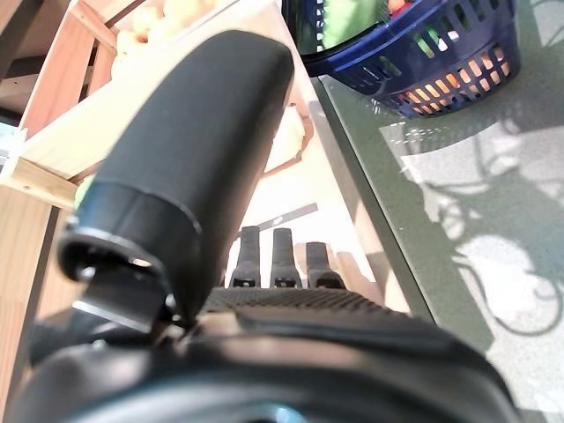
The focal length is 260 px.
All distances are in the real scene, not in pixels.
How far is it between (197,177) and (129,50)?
0.625 meters

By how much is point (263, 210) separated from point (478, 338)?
16.41 inches

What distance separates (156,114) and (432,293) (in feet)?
1.840

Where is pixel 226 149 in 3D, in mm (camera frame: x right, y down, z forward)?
(-7, -14, 61)

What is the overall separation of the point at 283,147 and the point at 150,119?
0.226 meters

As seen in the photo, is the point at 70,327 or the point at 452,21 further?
the point at 452,21

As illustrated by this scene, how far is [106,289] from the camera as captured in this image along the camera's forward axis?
5.2 centimetres

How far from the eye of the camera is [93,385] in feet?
0.150

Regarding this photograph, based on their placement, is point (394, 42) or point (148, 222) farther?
point (394, 42)

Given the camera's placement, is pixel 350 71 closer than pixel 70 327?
No

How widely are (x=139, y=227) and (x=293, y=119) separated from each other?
0.246 metres

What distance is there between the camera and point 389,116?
604mm

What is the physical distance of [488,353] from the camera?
16.19 inches

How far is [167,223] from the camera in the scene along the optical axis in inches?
2.01

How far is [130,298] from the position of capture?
0.051m

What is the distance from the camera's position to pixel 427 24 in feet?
0.927

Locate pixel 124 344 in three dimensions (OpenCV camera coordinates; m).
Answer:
(-0.025, 0.025, 0.051)

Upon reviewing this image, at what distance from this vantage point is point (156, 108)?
0.202 feet

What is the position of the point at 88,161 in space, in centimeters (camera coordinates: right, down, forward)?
(-22.1, -6.6, 34.8)

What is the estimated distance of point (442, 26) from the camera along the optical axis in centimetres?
29.0
